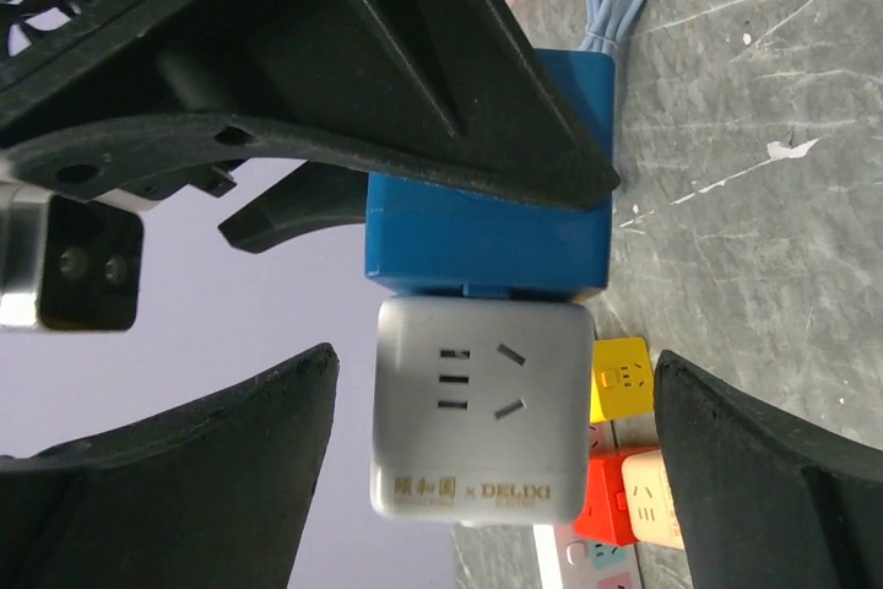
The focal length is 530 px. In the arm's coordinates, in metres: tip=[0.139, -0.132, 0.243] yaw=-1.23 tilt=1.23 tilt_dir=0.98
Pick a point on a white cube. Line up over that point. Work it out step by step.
White cube: pixel (483, 411)
Where the gripper would land: (495, 359)
Offset right in the picture ~ 0.013 m (measured in the arm's xy plane; from this camera angle, the point appears left of the landing spot)
Offset up in the picture ~ -0.011 m
Picture right, in the arm's axes = (cos(yaw), sin(yaw)) = (cos(-1.23), sin(-1.23)) = (0.334, -0.942)
Picture up, in the arm's axes = (-sin(yaw), cos(yaw)) = (0.942, 0.334)
Move = offset right * picture right + offset up * picture up = 0.013 * (0.334, -0.942) + (-0.011) * (0.942, 0.334) = (-0.006, -0.016) m
Target = tip + move = (0.139, -0.132) + (-0.006, -0.016) = (0.133, -0.148) m
Distance to move = sqrt((-0.006)**2 + (-0.016)**2) = 0.017 m
Lined up already (within 0.02 m)? 0.017 < 0.02, so yes
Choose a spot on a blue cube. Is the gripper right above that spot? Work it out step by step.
Blue cube: pixel (489, 227)
Where the gripper would land: (495, 359)
Offset right in the picture ~ 0.020 m
Offset up in the picture ~ 0.034 m
Picture right, in the arm's axes = (cos(yaw), sin(yaw)) = (cos(-1.23), sin(-1.23)) = (0.334, -0.942)
Picture up, in the arm's axes = (-sin(yaw), cos(yaw)) = (0.942, 0.334)
Move = offset right * picture right + offset up * picture up = 0.020 * (0.334, -0.942) + 0.034 * (0.942, 0.334) = (0.039, -0.007) m
Target = tip + move = (0.139, -0.132) + (0.039, -0.007) = (0.178, -0.139) m
Distance to move = sqrt(0.039**2 + (-0.007)**2) = 0.040 m
Lined up (within 0.02 m)? 0.040 >= 0.02, so no
